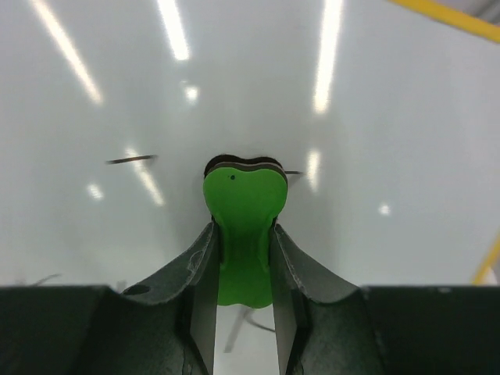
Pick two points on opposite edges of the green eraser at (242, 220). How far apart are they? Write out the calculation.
Actual span ≈ 7.2 cm
Edge pixels: (237, 303), (247, 159)
Span in pixels = sqrt((247 - 237)^2 + (303 - 159)^2) = 144 px
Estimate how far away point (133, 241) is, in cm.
15.9
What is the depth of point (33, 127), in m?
0.135
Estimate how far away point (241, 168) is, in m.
0.137
